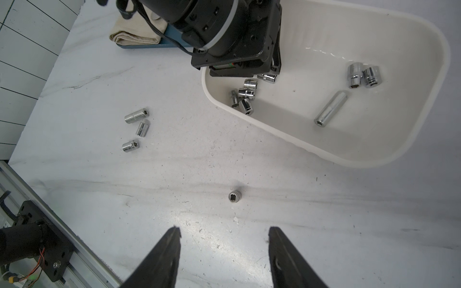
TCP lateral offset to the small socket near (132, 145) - Left by 7 inches
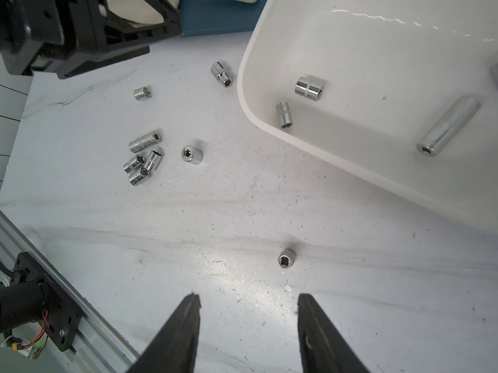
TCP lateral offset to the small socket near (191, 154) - Left by 3 inches
